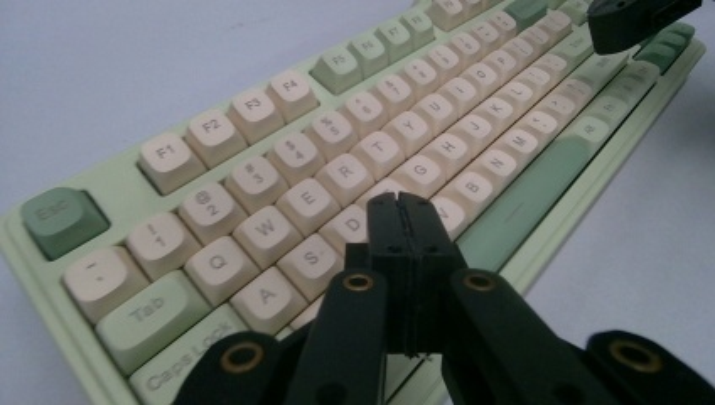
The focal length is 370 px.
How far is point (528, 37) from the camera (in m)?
0.21
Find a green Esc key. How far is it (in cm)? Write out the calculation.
Position in the image: (63, 216)
Opposite edges: (47, 191), (79, 245)
Size in pixels = sqrt((79 - 47)^2 + (245 - 191)^2) = 63 px
Physical size: about 2.0 cm
Distance = focal length * physical size / size in pixels = 370 * 2.0 / 63 = 11.7 cm
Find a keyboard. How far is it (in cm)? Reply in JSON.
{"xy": [466, 108], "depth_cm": 17.4}
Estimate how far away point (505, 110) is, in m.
0.17
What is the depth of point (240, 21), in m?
0.24
